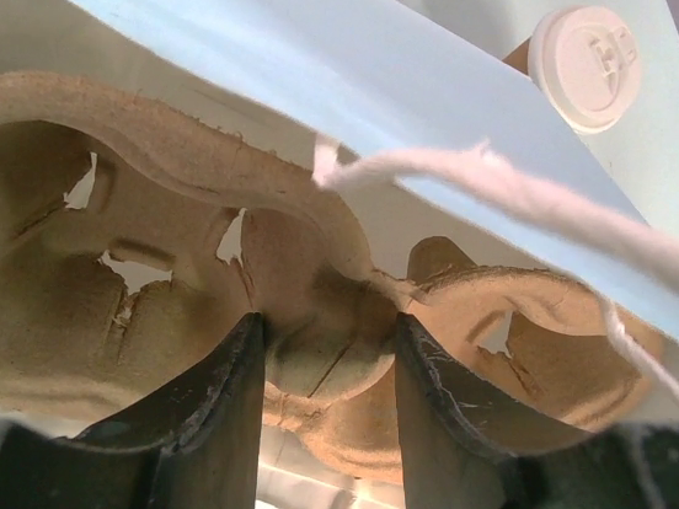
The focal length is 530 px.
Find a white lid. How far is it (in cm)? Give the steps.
Location: (582, 60)
Endpoints: (550, 14), (625, 110)
Size in the image = √((625 − 550)² + (110 − 14)²) = 122 px
Physical size ≈ 8.6 cm
Distance = focal length × physical size ÷ size in the image = 530 × 8.6 ÷ 122 = 37.4 cm
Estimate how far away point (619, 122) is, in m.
0.513
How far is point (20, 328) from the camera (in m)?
0.134
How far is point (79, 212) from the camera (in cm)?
13.2
